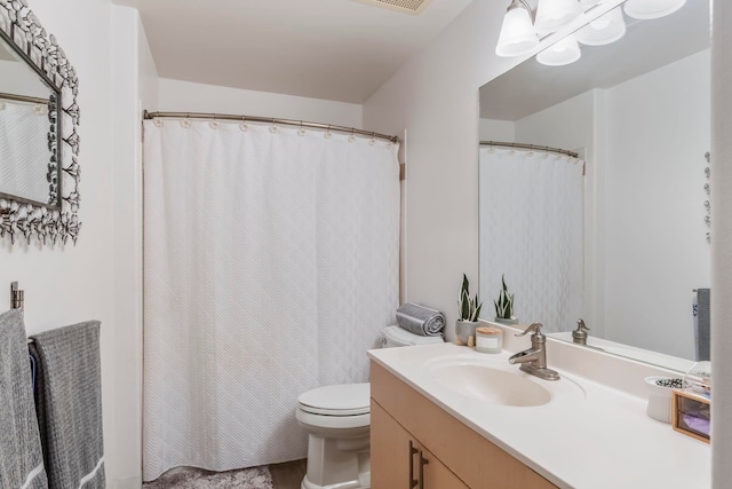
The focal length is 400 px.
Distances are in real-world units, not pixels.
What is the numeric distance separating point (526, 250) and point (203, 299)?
1.60 m

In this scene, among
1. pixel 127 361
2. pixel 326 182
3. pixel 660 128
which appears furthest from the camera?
pixel 326 182

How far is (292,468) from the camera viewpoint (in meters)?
2.24

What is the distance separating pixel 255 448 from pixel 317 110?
2.36 meters

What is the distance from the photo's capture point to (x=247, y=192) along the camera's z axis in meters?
2.18

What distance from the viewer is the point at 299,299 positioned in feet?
7.42

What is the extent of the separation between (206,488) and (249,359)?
2.13 feet

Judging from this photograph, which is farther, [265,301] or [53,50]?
[265,301]

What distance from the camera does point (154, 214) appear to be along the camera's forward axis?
6.75 feet

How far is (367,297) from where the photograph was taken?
2432mm

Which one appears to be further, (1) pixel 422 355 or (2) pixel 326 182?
(2) pixel 326 182

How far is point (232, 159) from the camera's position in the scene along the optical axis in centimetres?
217

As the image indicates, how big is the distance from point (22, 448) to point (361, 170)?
194cm

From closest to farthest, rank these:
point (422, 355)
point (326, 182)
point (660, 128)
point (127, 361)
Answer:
1. point (660, 128)
2. point (422, 355)
3. point (127, 361)
4. point (326, 182)

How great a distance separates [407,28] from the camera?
2.06 metres

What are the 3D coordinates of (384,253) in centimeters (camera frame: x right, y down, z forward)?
(12, 6, 247)

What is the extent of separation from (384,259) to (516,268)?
3.08 ft

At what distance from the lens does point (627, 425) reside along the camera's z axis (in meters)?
0.95

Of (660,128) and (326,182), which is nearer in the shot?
(660,128)

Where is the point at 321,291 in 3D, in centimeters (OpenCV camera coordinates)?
(-25, 27, 232)

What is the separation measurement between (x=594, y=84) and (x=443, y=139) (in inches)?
32.6

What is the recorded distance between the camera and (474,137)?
1.84m

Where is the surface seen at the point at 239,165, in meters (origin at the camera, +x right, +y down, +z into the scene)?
(-0.68, -0.43, 2.18)
